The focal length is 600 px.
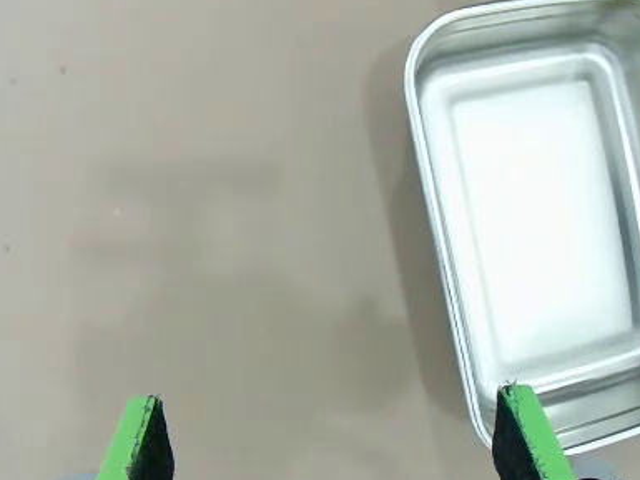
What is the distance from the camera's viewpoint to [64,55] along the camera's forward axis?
0.282 m

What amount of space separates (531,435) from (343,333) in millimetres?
174

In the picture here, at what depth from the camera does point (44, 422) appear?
11.65 inches

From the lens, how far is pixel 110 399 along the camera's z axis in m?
0.293

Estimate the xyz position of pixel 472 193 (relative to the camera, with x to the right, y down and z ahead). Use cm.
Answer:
(7.1, -2.2, 27.5)

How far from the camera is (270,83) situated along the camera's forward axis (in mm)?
279

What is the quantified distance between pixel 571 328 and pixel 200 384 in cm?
18.6

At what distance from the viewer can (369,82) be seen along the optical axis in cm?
27.8

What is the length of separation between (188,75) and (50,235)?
10.7 centimetres

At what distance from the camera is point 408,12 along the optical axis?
275 mm

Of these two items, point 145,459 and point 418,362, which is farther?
point 418,362

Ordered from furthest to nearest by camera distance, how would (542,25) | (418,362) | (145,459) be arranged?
(418,362) → (542,25) → (145,459)

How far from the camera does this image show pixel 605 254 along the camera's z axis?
27.4 centimetres

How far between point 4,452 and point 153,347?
120 mm

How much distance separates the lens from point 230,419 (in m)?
0.291

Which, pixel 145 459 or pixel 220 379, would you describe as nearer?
pixel 145 459

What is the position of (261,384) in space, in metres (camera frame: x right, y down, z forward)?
(-0.029, 0.071, 0.289)

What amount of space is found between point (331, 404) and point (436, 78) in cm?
16.5

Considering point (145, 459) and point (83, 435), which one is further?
point (83, 435)

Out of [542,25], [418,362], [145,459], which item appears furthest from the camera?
[418,362]

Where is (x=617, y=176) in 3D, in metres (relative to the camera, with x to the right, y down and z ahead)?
(0.146, -0.032, 0.271)

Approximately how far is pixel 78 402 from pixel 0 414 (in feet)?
0.175

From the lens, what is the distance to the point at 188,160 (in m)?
0.283
